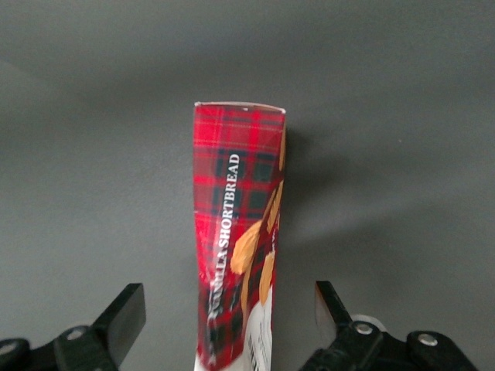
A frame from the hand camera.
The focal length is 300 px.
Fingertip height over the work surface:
7.9 centimeters
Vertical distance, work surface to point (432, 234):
0.0 centimeters
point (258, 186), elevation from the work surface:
10.5 centimeters
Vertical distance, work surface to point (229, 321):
11.1 centimeters
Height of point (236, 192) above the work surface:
10.9 centimeters
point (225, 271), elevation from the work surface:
11.1 centimeters
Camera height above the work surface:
23.7 centimeters
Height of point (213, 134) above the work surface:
11.0 centimeters
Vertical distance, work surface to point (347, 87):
0.0 centimeters
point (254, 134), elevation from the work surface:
10.7 centimeters
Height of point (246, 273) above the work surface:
10.5 centimeters
